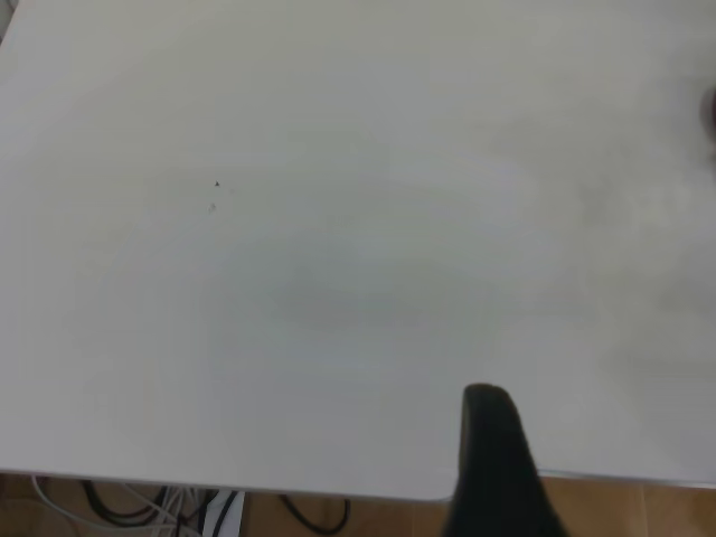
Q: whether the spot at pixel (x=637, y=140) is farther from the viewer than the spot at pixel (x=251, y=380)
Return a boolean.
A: true
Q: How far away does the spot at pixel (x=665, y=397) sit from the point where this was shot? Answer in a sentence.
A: The distance between the lens and the spot at pixel (x=665, y=397) is 48.7 cm.
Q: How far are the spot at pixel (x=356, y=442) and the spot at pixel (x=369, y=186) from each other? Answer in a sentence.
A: From the spot at pixel (x=356, y=442) to the spot at pixel (x=369, y=186) it is 21.1 cm.
